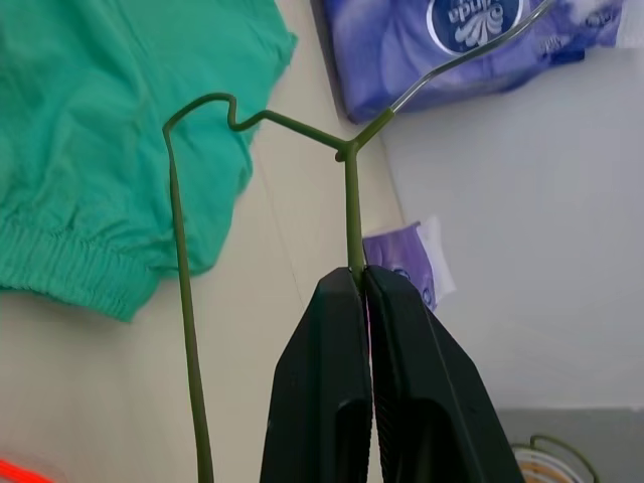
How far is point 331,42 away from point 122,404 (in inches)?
18.45

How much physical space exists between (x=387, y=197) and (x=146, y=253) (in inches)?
19.23

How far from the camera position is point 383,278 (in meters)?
0.087

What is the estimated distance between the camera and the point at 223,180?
0.252 metres

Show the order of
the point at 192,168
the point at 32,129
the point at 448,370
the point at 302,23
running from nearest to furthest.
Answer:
the point at 448,370 < the point at 32,129 < the point at 192,168 < the point at 302,23

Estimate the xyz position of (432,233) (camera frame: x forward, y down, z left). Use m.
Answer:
(0.521, -0.010, -0.152)

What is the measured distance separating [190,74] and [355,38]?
0.289m

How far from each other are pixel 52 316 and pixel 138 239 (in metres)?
0.049

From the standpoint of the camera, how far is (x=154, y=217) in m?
0.192

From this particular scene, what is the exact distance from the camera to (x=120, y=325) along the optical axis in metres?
0.201

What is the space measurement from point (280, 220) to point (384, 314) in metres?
0.280

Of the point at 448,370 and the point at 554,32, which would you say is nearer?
the point at 448,370

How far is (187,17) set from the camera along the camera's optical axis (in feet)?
0.861

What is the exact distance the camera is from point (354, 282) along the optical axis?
93mm

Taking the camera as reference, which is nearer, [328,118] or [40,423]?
[40,423]

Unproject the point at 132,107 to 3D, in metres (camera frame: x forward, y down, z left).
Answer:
(0.200, -0.068, 0.094)

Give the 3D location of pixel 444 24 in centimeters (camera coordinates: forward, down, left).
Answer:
(46.5, -25.7, -15.1)

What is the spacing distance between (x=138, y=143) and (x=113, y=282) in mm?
72

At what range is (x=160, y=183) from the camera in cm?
19.7

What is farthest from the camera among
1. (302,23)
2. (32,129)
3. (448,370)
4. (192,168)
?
(302,23)

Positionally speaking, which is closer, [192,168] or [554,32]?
[192,168]

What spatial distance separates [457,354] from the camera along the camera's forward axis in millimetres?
69

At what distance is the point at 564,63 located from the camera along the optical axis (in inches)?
20.09
